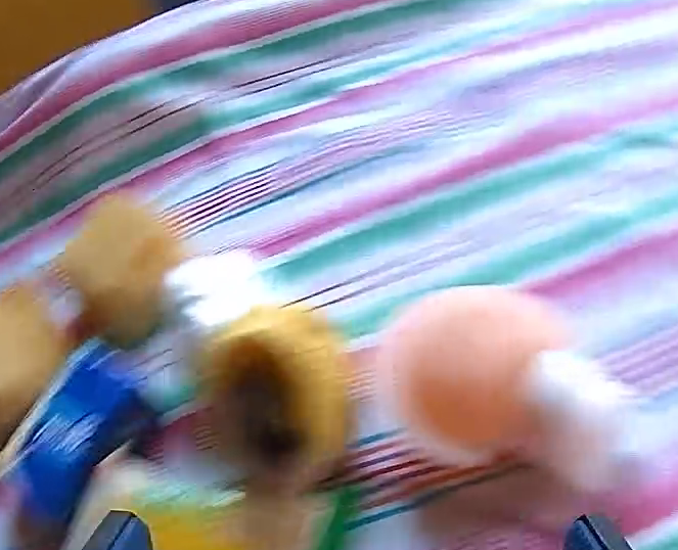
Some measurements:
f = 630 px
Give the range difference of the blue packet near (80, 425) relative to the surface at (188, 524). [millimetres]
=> about 45 millimetres
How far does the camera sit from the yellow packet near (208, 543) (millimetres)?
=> about 189 millimetres
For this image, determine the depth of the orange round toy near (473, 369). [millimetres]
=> about 190 millimetres
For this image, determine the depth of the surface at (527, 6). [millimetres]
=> about 382 millimetres
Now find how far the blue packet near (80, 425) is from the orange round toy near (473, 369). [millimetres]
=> about 160 millimetres
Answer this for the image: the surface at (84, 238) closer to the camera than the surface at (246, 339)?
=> no
